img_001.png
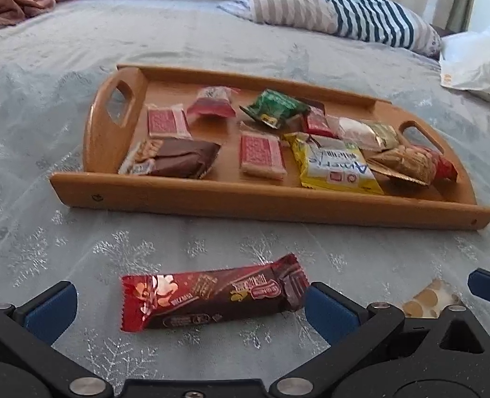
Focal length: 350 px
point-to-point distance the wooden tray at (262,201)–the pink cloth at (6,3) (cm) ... 105.5
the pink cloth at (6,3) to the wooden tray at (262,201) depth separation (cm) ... 52.2
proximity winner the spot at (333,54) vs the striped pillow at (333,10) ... spot at (333,54)
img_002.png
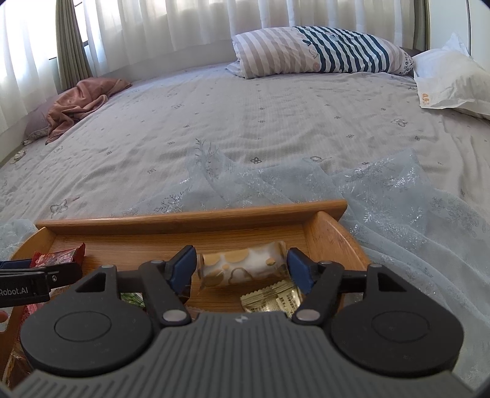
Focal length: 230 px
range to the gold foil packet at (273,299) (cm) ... 14.3
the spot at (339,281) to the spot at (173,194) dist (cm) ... 20.3
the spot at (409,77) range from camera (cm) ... 78.7
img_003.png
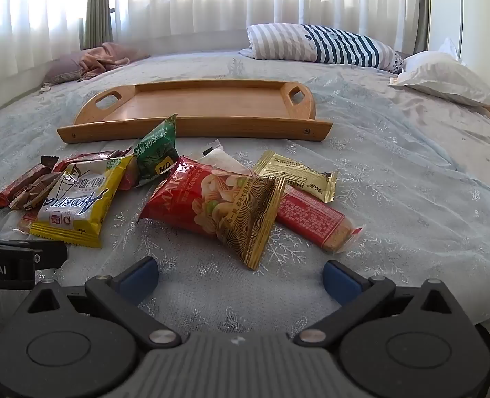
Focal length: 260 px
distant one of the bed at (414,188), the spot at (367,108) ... spot at (367,108)
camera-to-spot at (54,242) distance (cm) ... 13.4
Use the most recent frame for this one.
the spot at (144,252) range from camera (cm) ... 15.5
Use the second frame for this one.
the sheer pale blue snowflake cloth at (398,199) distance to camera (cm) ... 19.0
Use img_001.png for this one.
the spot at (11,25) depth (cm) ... 72.6
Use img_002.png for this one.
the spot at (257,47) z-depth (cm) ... 76.6
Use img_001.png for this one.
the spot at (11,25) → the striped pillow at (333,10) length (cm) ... 105.6
